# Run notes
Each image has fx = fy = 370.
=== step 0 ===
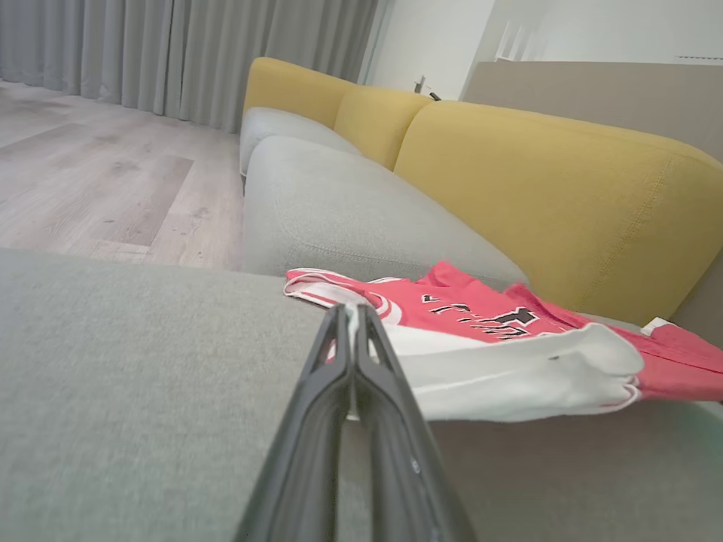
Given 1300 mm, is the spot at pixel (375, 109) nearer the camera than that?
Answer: No
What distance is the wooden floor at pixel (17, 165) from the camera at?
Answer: Relative to the camera, the wooden floor at pixel (17, 165) sits at a depth of 1313 mm.
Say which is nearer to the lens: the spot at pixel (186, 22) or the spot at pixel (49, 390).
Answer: In the comparison between the spot at pixel (186, 22) and the spot at pixel (49, 390), the closer to the camera is the spot at pixel (49, 390).
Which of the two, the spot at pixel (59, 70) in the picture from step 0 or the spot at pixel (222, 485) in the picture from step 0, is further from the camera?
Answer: Ranking the spot at pixel (59, 70) in the picture from step 0 and the spot at pixel (222, 485) in the picture from step 0 by depth, the farther comes out as the spot at pixel (59, 70) in the picture from step 0.
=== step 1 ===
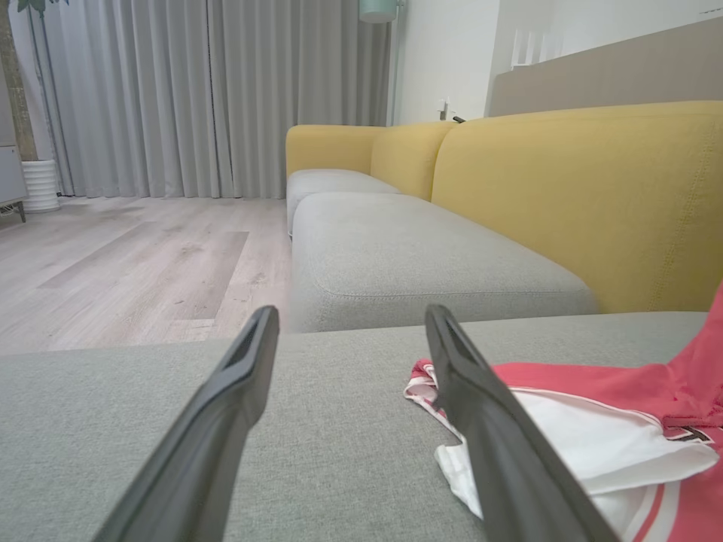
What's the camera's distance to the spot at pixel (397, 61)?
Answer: The spot at pixel (397, 61) appears at a camera distance of 3144 mm.
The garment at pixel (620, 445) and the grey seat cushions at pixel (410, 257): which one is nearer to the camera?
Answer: In this photo, of the garment at pixel (620, 445) and the grey seat cushions at pixel (410, 257), the one closer to the camera is the garment.
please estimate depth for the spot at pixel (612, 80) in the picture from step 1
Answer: The image puts the spot at pixel (612, 80) in the picture from step 1 at a depth of 1114 mm.
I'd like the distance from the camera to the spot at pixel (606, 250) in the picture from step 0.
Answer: The spot at pixel (606, 250) in the picture from step 0 has a depth from the camera of 714 mm.
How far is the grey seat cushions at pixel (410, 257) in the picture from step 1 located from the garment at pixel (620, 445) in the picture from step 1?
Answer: The straight-line distance between the grey seat cushions at pixel (410, 257) in the picture from step 1 and the garment at pixel (620, 445) in the picture from step 1 is 523 mm.
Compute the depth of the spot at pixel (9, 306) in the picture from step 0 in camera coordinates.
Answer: The depth of the spot at pixel (9, 306) in the picture from step 0 is 226 mm.
